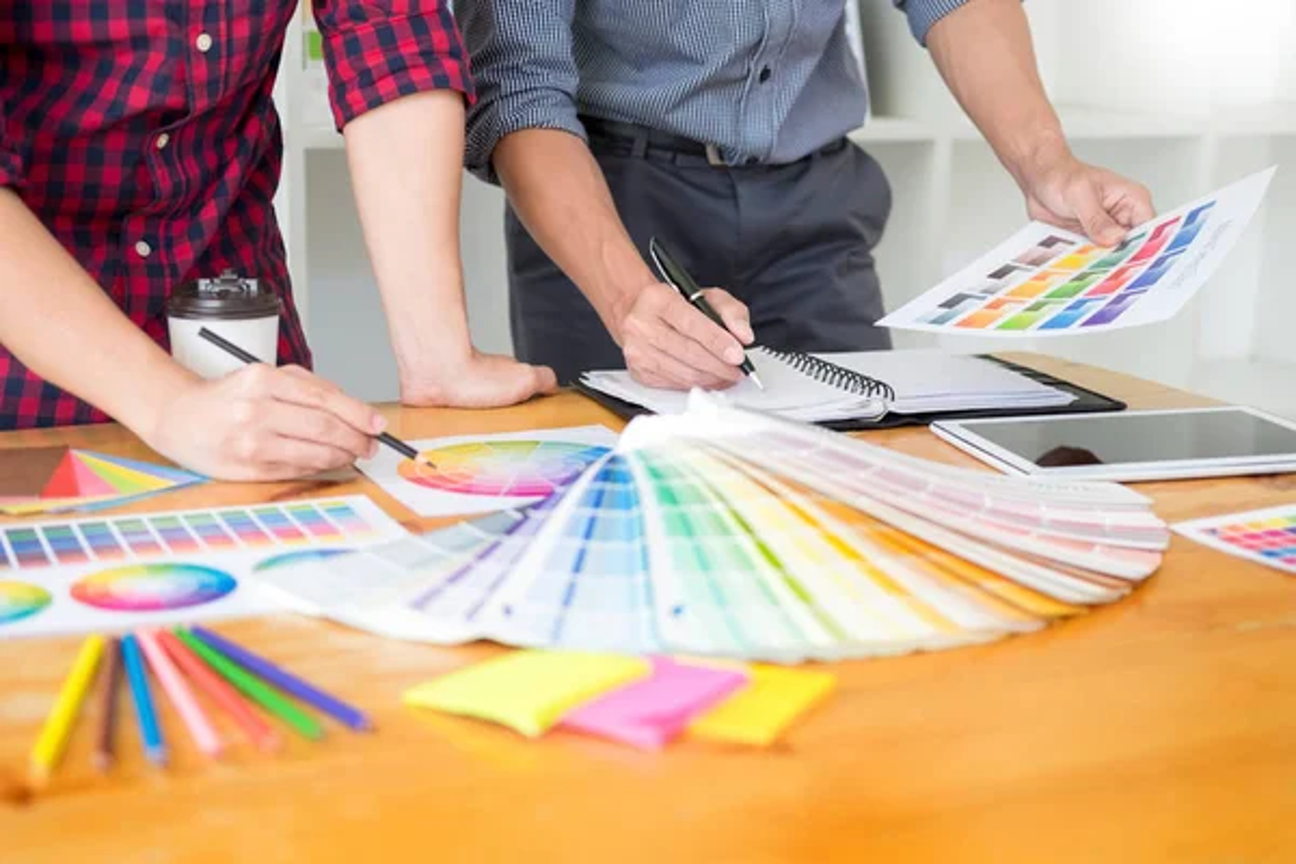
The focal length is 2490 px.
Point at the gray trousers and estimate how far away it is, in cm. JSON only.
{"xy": [726, 249], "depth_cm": 205.6}
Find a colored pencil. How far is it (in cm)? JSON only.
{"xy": [255, 359], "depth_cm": 156.3}
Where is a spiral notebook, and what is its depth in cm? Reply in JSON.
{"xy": [871, 387], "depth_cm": 166.3}
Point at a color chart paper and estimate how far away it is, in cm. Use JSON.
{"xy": [750, 549], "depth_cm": 125.3}
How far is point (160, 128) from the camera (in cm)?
169.4
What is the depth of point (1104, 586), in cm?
128.6
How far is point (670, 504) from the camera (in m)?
1.281
